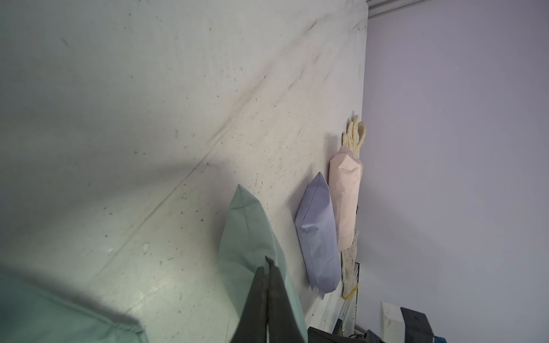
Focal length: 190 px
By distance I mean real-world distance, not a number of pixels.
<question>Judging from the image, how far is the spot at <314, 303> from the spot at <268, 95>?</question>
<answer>35.1 centimeters</answer>
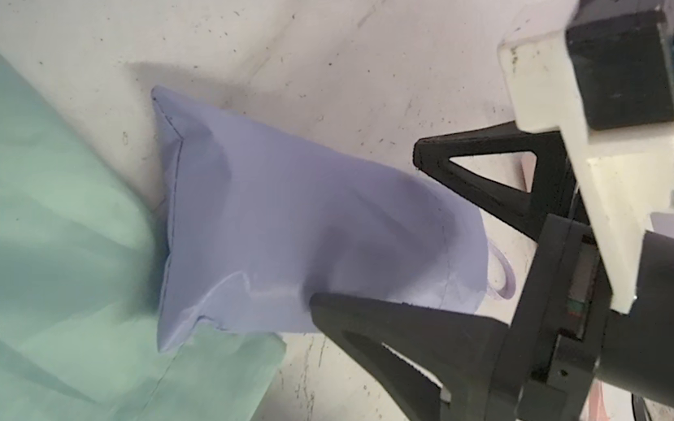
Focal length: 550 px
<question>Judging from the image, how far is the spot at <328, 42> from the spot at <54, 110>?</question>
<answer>12.9 centimeters</answer>
